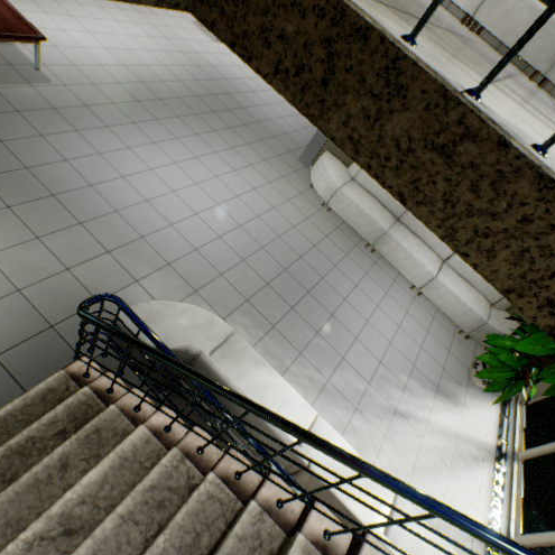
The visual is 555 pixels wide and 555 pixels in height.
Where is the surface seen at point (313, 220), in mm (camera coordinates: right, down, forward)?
(687, -1084, 6791)

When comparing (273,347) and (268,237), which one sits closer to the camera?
(273,347)

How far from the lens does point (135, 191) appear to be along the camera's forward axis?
16.6 ft

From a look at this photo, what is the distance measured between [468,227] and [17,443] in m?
3.17

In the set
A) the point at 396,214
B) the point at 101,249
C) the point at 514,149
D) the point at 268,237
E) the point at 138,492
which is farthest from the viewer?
the point at 396,214

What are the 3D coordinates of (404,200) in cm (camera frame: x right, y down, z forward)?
(39, -24, 109)

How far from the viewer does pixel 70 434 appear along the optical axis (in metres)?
2.76

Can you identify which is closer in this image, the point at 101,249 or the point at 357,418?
the point at 101,249

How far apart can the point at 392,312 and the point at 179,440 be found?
4.60m

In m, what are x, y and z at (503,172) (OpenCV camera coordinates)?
(0.59, -0.27, 0.92)

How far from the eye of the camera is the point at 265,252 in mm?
5597

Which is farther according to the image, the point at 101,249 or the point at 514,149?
the point at 101,249

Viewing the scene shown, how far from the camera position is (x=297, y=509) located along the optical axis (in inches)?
92.9

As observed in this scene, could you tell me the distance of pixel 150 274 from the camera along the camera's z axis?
173 inches

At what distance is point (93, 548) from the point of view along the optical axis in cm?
206

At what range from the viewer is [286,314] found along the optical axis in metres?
5.04

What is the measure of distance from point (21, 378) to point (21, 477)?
1.04 metres

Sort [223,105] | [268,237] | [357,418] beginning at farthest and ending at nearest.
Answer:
[223,105] → [268,237] → [357,418]

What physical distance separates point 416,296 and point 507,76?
15.7ft

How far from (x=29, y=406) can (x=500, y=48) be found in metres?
7.40

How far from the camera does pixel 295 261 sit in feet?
19.1

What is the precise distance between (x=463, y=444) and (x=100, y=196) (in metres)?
6.12

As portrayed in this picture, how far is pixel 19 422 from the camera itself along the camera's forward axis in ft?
9.21
